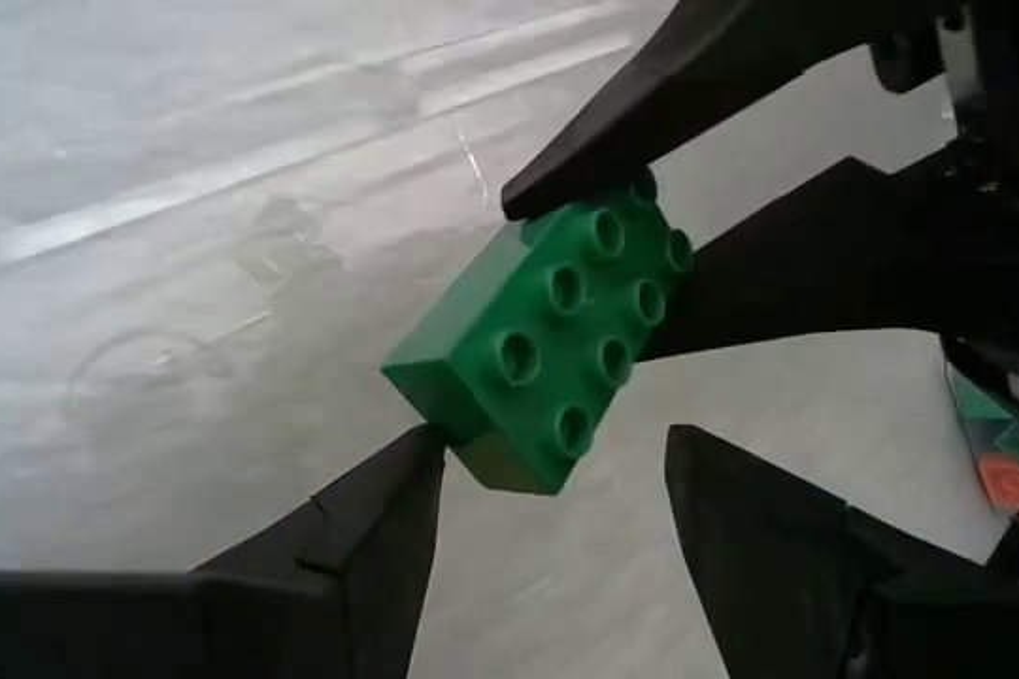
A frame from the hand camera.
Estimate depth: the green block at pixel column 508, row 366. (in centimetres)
The green block at pixel column 508, row 366 is at a depth of 9.2 cm.
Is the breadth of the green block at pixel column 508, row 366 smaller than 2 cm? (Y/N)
N.
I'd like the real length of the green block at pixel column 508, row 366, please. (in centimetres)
At its longest, the green block at pixel column 508, row 366 measures roughly 5.6 cm.
